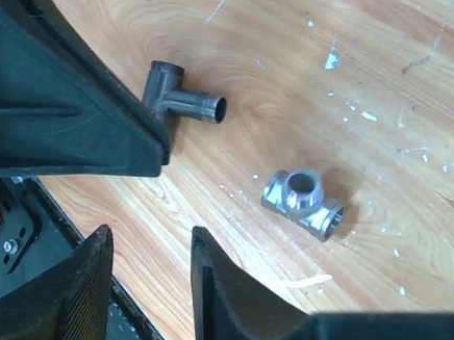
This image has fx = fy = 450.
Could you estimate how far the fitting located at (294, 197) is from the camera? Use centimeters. 25
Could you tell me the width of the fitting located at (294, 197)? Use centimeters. 3
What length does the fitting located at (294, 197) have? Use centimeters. 5
